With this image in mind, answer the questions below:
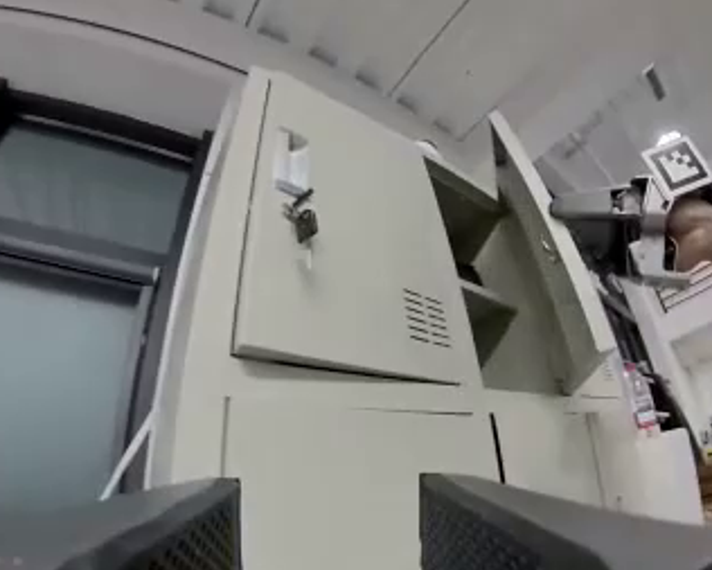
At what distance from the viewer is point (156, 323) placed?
811mm

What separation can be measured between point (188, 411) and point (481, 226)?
730mm

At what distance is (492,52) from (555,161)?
12.655 ft

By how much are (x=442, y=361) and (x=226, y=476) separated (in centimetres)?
24.5

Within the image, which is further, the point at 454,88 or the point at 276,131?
the point at 454,88

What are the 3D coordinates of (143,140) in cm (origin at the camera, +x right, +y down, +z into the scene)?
(-89.2, -62.8, 123.9)

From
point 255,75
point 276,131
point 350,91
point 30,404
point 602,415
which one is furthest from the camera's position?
point 350,91

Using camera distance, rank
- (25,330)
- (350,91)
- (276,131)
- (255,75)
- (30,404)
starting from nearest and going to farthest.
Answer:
(276,131), (255,75), (30,404), (25,330), (350,91)

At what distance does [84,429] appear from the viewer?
678 millimetres

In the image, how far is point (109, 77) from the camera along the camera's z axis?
1.006 metres

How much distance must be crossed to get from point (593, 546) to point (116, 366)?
41.33 inches

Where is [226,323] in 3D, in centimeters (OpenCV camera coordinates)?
(-9.7, 2.8, 24.2)

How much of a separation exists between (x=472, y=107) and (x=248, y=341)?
1835 mm

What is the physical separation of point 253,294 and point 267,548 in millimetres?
182

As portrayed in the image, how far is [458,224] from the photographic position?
77.0cm

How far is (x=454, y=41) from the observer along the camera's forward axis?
4.412 ft

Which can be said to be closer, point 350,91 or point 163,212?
point 163,212

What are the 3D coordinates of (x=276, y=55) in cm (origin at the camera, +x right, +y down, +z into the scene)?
(-32.0, -96.9, 126.0)

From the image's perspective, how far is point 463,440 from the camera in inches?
12.56

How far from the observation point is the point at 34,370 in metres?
0.662

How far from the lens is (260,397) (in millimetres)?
229

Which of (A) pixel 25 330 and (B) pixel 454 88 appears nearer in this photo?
(A) pixel 25 330

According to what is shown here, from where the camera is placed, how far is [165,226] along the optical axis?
1197 mm
